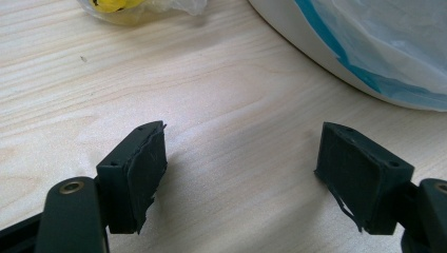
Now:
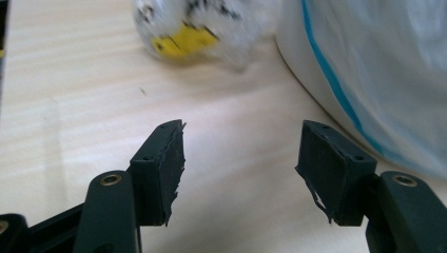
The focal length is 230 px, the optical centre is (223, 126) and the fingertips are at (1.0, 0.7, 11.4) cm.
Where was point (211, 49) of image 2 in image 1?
[160, 0]
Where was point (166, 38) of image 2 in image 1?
out of view
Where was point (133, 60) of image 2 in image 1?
[72, 27]
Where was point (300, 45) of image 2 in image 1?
out of view
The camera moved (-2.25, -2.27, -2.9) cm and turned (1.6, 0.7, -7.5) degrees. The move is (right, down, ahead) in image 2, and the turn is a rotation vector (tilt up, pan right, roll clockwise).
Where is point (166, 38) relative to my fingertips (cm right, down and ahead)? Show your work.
Same point in image 1: out of view, so can't triangulate
Depth by eye ≈ 16.2 cm
Right of the camera = (x - centre x) * depth / focal length = (166 - 223) * 16.2 / 230 = -4.0 cm
Down from the camera = (y - centre y) * depth / focal length = (38 - 126) * 16.2 / 230 = -6.2 cm
Offset = (right, down, depth) - fingertips = (-4.0, -6.2, 16.2) - (1.0, 0.7, 11.4) = (-5.0, -6.9, 4.8) cm
Is that point where the fingertips would close? no
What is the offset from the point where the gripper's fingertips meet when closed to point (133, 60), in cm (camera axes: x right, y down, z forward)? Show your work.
Same point in image 1: (72, 27)
Lens distortion: small
Corrected for the turn = (72, 27) rotated by (-1.6, -0.7, 7.5) degrees = (84, 15)
Disparity in x = 84 - 133 = -49 px
Pixels from centre = 84 - 223 = -139 px
Depth = (focal length * move right - pixels from centre * move ahead) / disparity = (230 * (-2.25) - (-139) * (-2.9)) / (-49) = (-517.5 - 403.1) / (-49) = -920.6 / (-49) = 18.8 cm
Right of the camera = (x - centre x) * depth / focal length = (133 - 223) * 18.8 / 230 = -7.4 cm
Down from the camera = (y - centre y) * depth / focal length = (60 - 126) * 18.8 / 230 = -5.4 cm
Offset = (right, down, depth) - fingertips = (-7.4, -5.4, 18.8) - (1.0, 0.7, 11.4) = (-8.4, -6.1, 7.4) cm
Is that point where the fingertips would close? no
